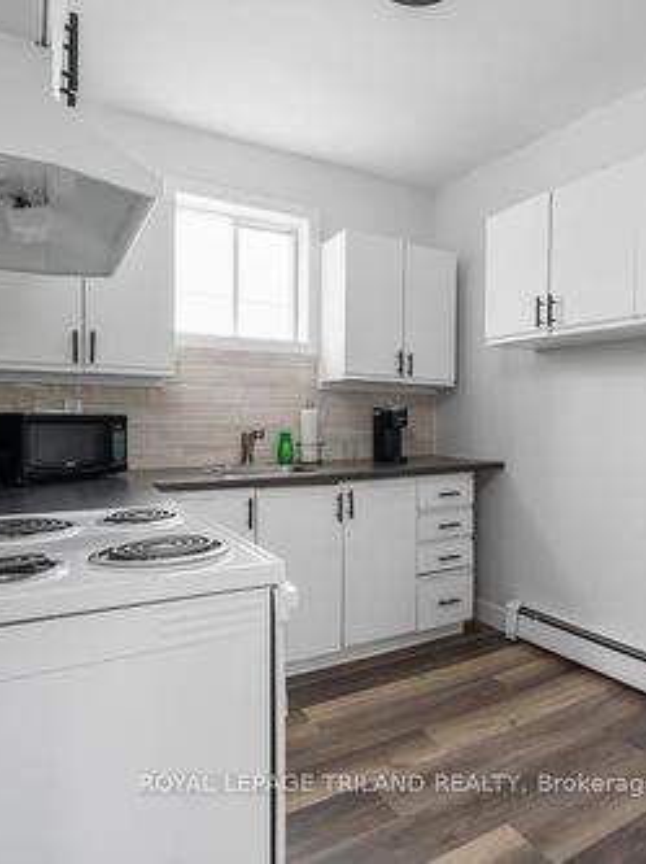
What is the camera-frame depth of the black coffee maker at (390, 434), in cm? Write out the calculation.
Edges: (391, 405), (390, 463)
Actual size across the view ≈ 33.0 cm
Size in the image = √((391 − 390)² + (463 − 405)²) = 58 px
Focal length ≈ 590 px
Depth = focal length × actual size / size in the image = 590 × 33.0 / 58 = 335.7 cm
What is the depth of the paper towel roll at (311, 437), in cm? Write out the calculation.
Edges: (310, 406), (310, 463)
Actual size across the view ≈ 31.5 cm
Size in the image = 463 − 406 = 57 px
Depth = focal length × actual size / size in the image = 590 × 31.5 / 57 = 326.1 cm
